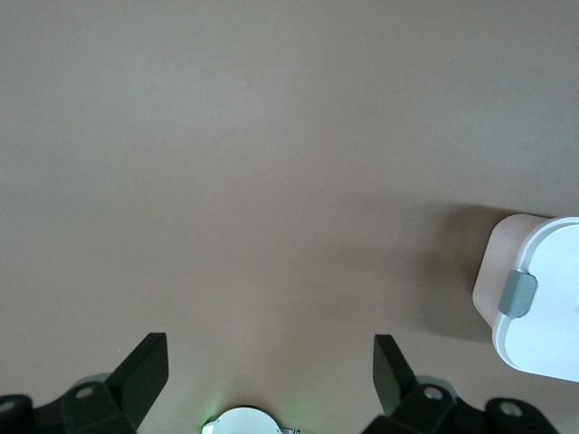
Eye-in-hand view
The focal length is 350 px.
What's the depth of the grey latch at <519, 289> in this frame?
I'd say 47.5 centimetres.
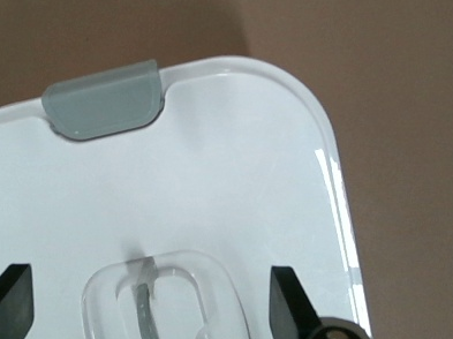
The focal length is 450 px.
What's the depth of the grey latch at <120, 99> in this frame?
I'd say 23.6 centimetres.
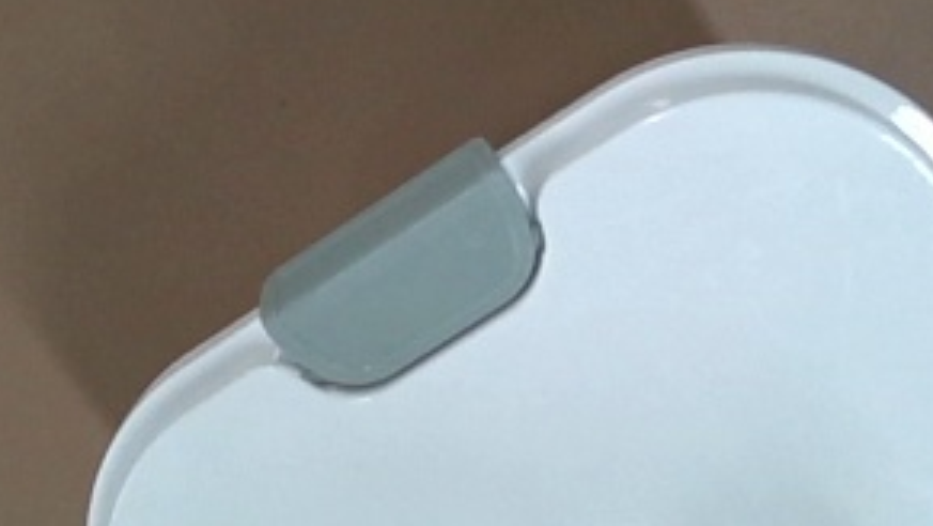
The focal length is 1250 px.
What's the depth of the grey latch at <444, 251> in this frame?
I'd say 27.2 centimetres.
